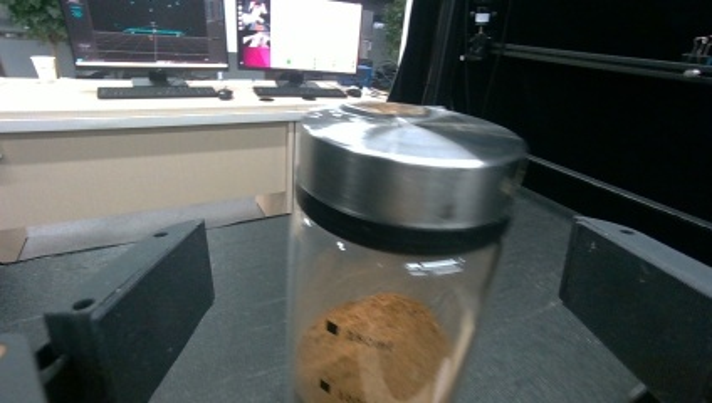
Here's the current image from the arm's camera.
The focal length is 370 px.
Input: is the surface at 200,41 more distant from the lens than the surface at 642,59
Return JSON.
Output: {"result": true}
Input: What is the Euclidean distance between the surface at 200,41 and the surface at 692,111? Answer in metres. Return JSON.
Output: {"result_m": 1.788}
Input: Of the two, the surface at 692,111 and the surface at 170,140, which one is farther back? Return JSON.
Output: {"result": "surface at 170,140"}
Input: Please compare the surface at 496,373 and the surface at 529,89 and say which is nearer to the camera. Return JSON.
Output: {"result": "surface at 496,373"}
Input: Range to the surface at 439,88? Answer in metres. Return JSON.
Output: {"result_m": 1.270}
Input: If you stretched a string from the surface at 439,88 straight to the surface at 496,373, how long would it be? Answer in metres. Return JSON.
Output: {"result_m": 1.066}
